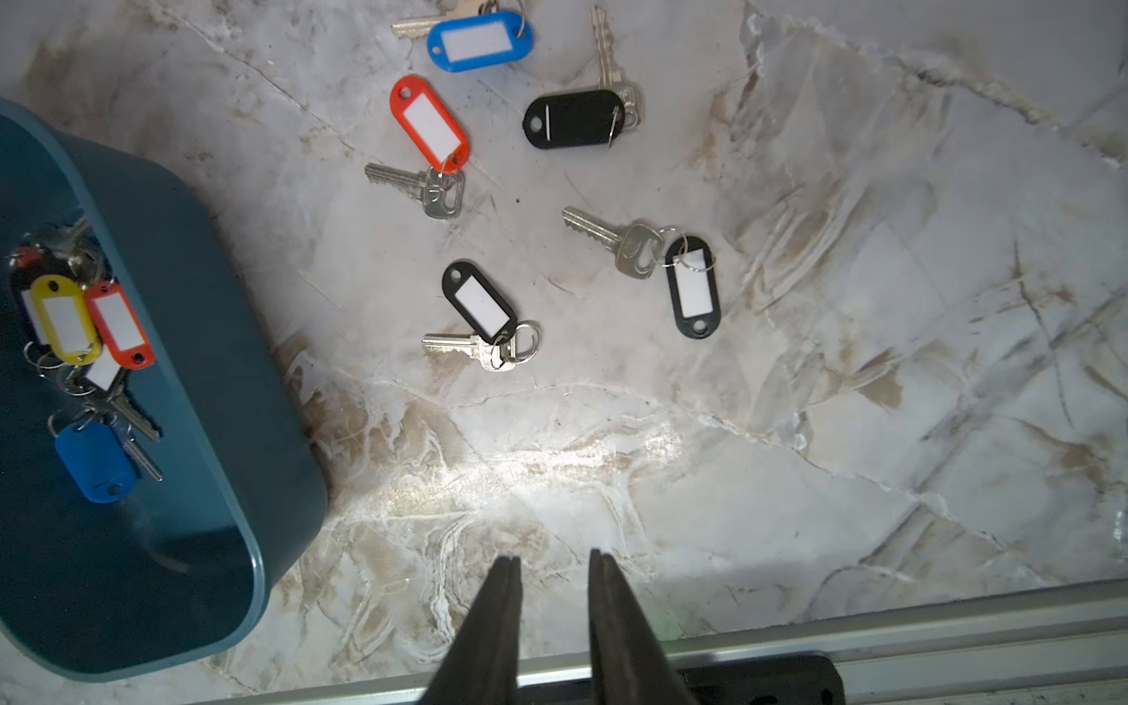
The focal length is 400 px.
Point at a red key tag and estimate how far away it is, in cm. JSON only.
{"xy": [420, 113], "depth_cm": 19.7}
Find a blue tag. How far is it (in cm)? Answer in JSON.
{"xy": [472, 42], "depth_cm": 18.0}
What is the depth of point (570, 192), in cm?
20.0
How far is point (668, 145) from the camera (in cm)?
19.1
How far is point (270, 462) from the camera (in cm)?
19.8
